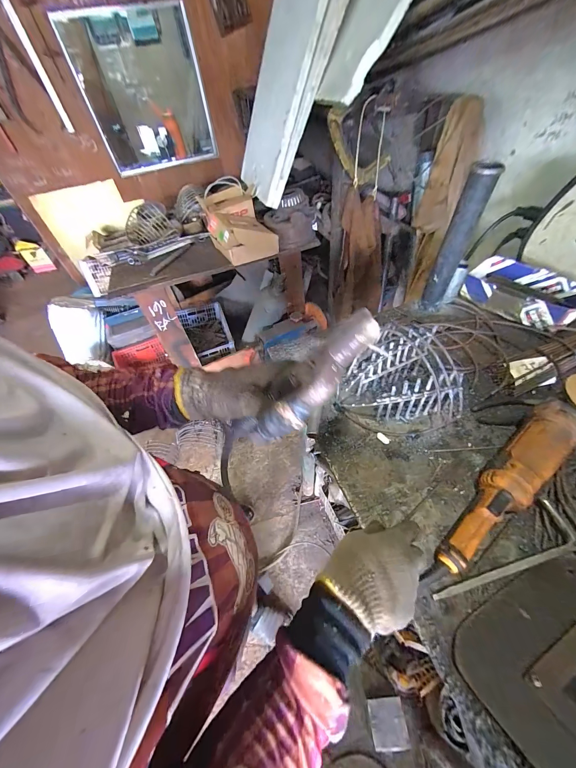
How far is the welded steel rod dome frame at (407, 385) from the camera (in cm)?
50.7
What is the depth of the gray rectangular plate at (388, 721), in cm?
79.2
